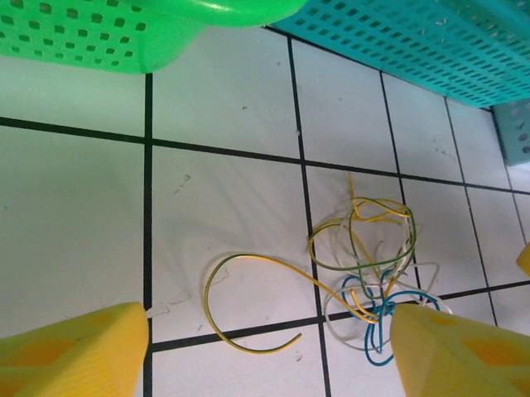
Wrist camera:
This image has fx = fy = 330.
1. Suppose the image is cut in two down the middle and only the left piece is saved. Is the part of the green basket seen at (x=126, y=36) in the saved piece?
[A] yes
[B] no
A
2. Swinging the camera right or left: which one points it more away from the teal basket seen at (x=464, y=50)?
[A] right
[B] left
B
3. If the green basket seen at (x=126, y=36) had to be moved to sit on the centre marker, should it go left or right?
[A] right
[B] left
A
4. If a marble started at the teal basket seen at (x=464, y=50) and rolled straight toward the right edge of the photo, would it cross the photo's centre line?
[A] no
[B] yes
A
